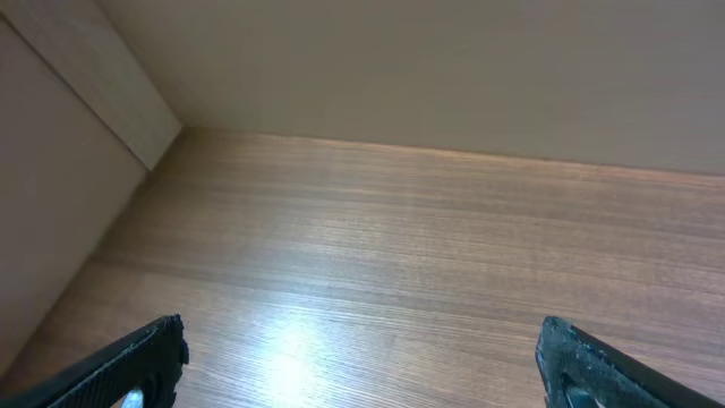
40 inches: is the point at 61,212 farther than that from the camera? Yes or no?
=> No.
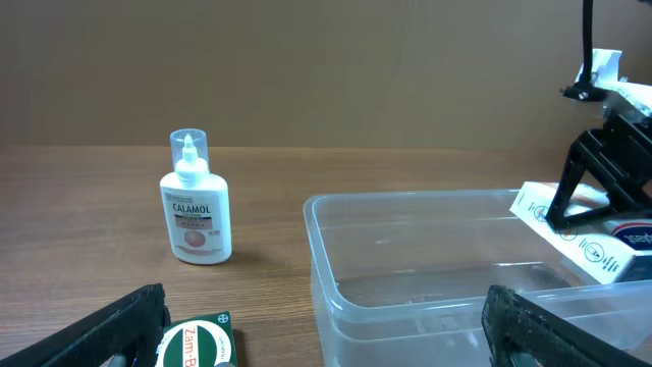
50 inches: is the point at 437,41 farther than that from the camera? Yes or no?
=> No.
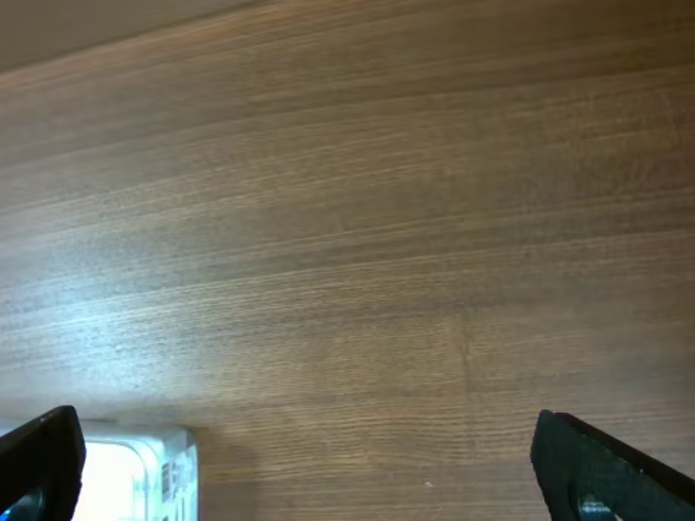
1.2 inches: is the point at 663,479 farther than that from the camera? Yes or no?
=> Yes.
